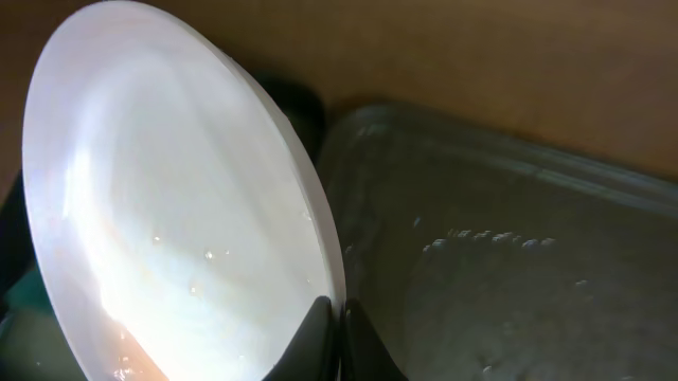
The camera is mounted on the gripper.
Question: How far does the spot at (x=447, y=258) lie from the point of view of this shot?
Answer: 246 mm

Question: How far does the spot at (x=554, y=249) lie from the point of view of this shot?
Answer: 245 mm

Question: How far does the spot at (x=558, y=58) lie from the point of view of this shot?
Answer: 279 mm

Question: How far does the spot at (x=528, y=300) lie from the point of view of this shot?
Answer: 238 mm

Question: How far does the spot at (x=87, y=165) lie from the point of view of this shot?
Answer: 163 mm

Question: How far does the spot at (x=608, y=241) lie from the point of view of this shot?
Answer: 244 mm

